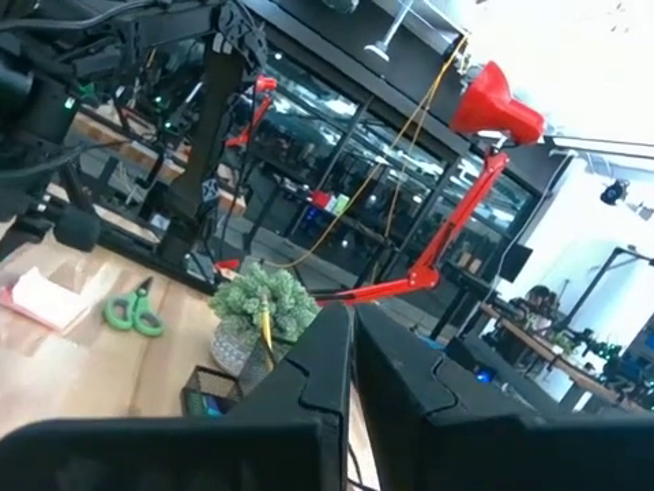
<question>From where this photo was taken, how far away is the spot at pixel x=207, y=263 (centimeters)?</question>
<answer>about 80.5cm</answer>
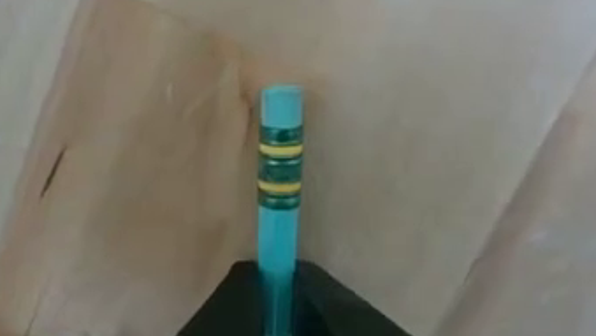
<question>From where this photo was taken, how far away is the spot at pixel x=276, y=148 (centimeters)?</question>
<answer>about 8.4cm</answer>
